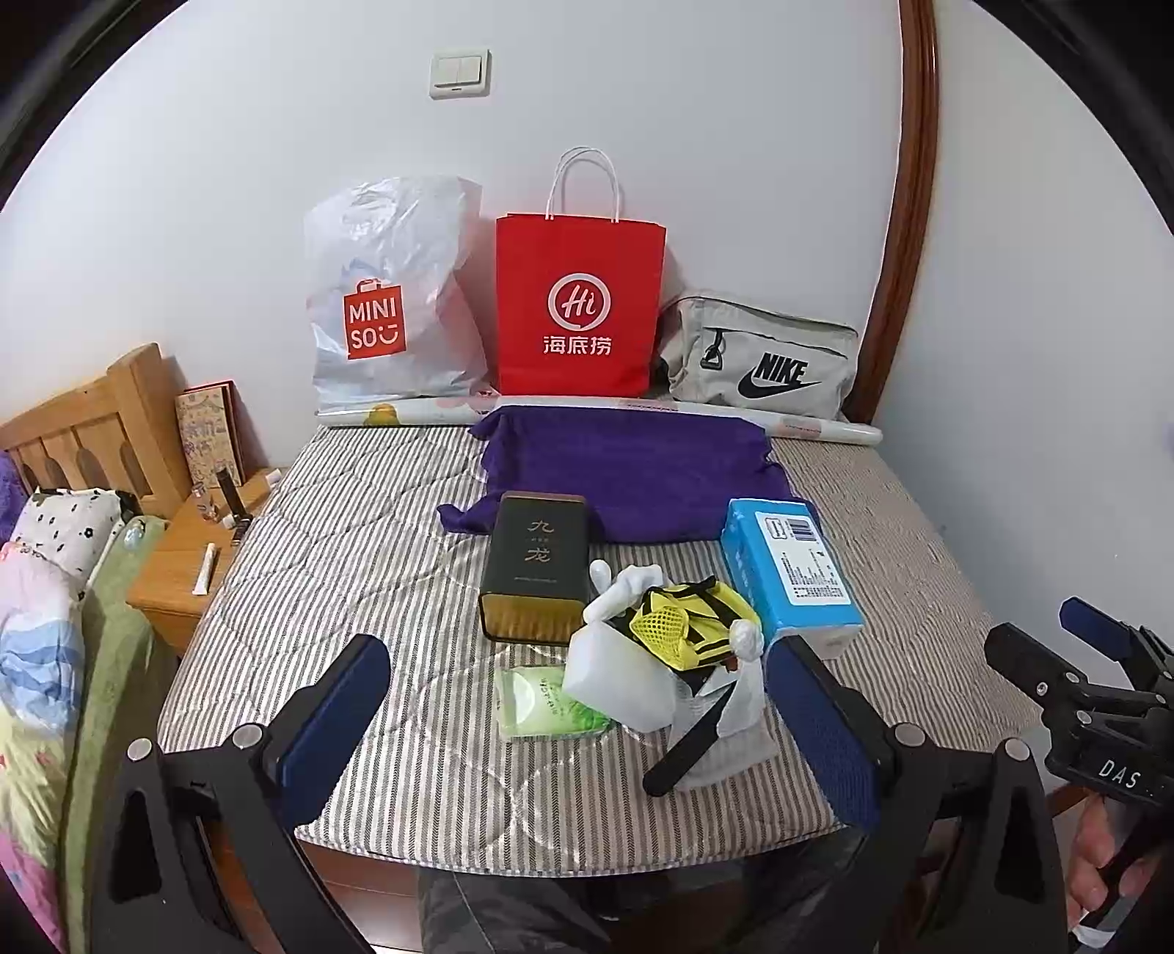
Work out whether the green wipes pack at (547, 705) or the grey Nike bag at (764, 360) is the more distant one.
grey Nike bag

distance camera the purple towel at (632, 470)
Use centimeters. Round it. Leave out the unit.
54

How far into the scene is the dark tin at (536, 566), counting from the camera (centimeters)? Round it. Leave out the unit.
33

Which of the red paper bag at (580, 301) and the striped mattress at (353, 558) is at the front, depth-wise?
striped mattress

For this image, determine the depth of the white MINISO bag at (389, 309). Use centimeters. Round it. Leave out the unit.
49

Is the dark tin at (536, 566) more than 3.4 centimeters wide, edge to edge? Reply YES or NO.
YES

